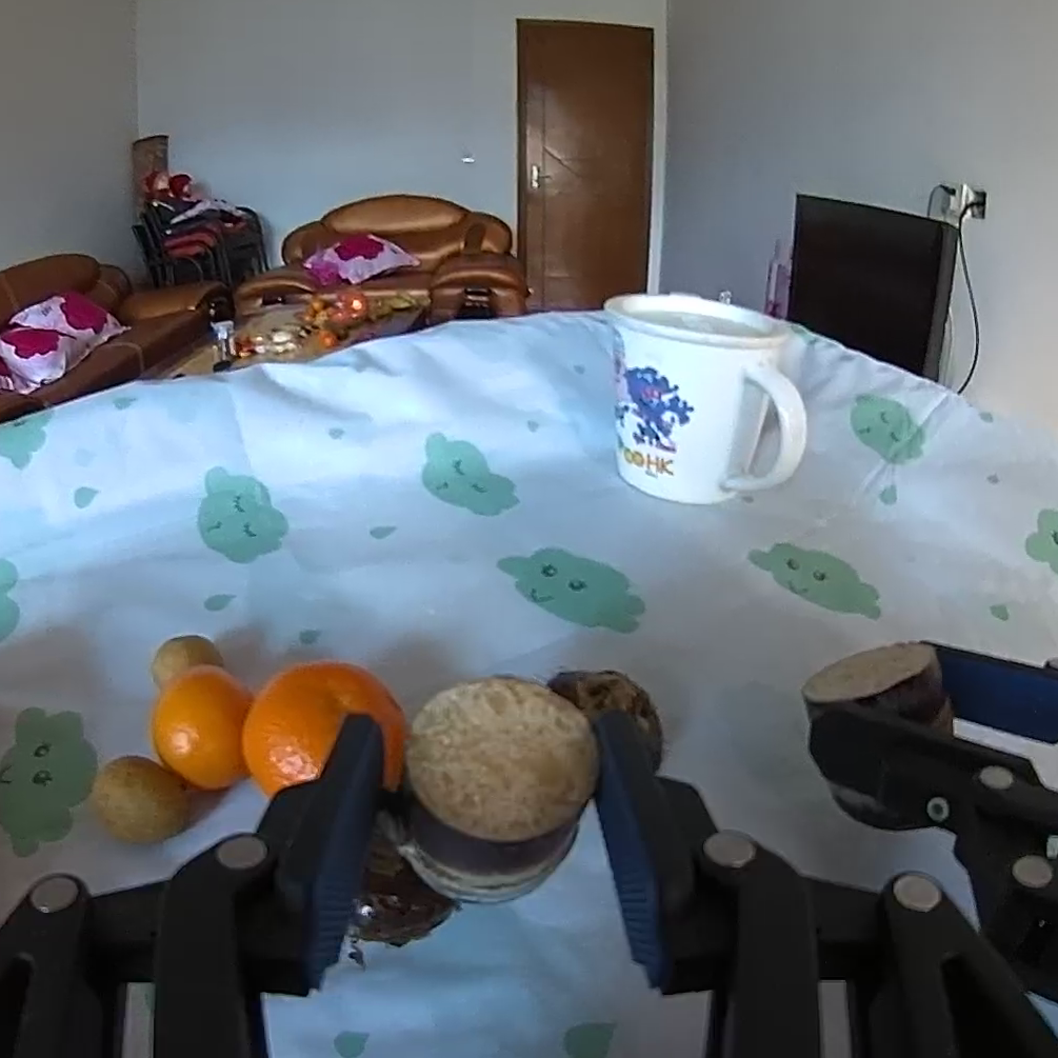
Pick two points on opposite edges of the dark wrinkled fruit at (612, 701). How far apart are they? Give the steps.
Physical size ≈ 3.5 cm
Endpoints: (574, 671), (664, 742)
Size in the image = √((664 − 574)² + (742 − 671)²) = 115 px
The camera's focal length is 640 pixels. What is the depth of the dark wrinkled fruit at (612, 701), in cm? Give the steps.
Depth = focal length × physical size ÷ size in the image = 640 × 3.5 ÷ 115 = 19.5 cm
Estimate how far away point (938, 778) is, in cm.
9.6
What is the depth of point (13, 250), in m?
2.34
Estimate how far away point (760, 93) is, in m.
2.01
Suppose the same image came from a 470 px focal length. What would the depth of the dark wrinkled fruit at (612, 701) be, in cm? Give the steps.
Depth = focal length × physical size ÷ size in the image = 470 × 3.5 ÷ 115 = 14.3 cm
